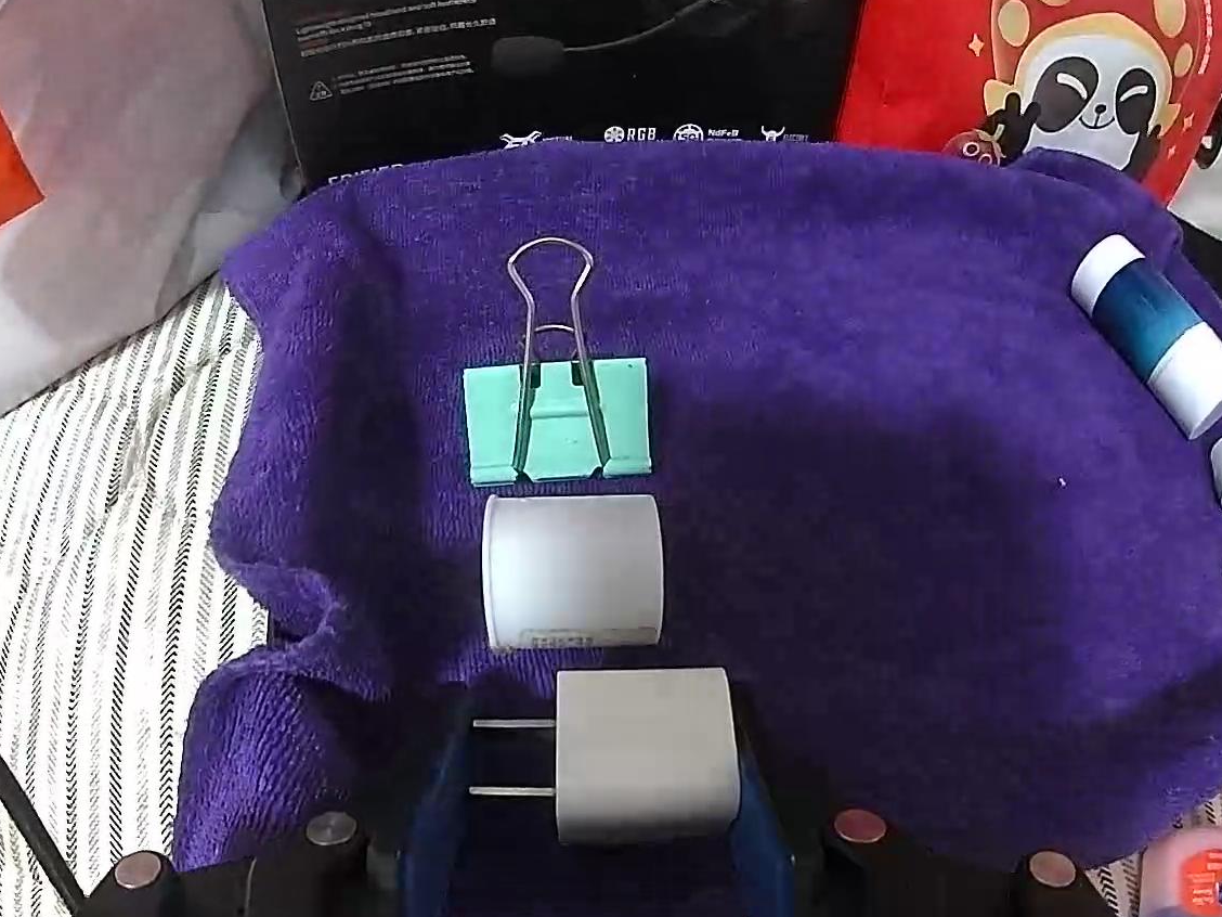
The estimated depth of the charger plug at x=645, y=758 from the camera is 9.4 centimeters.
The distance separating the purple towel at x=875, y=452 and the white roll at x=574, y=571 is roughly 9.2 centimeters.
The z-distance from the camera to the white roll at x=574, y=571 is 11.2 centimeters.
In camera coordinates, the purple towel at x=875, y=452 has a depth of 15.8 centimeters.
